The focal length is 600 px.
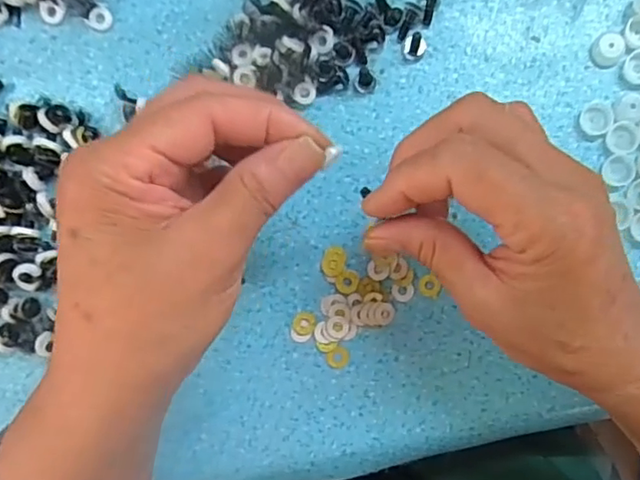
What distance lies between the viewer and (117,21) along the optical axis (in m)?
0.33

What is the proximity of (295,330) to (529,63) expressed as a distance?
18.4 cm

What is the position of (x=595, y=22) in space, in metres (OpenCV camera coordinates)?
(0.144, -0.112, 0.302)

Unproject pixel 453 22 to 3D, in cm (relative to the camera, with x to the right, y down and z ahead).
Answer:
(7.1, -11.1, 31.2)

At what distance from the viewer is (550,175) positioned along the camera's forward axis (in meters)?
0.20

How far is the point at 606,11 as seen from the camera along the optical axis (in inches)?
11.88

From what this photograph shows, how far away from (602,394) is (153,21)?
28.0 centimetres

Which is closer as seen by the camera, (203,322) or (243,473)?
(203,322)

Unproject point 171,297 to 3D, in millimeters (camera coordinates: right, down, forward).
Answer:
(-48, 20, 208)

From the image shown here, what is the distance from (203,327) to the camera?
0.22 meters

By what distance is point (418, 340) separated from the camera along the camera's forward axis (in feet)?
1.00

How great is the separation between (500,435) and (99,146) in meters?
0.23

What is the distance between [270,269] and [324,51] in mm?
113

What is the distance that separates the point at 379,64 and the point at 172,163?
0.458ft

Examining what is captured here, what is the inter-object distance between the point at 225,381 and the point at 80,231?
13.3 cm

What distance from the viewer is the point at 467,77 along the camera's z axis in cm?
31.0

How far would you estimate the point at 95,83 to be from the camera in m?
0.33

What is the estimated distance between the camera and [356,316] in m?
0.30

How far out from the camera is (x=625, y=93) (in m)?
0.30
